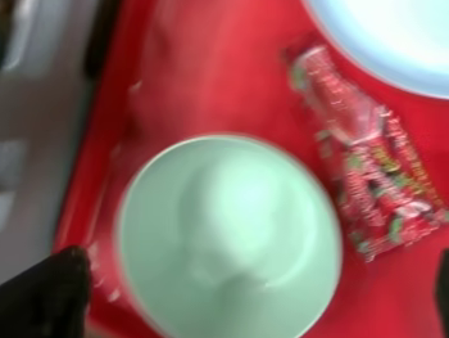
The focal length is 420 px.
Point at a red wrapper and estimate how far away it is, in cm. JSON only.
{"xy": [391, 208], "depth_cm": 24.6}
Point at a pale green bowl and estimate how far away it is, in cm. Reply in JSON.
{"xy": [230, 248], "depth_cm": 26.2}
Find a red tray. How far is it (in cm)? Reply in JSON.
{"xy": [212, 17], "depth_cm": 25.9}
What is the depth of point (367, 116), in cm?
24.2
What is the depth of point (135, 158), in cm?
27.2
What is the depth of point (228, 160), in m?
0.26
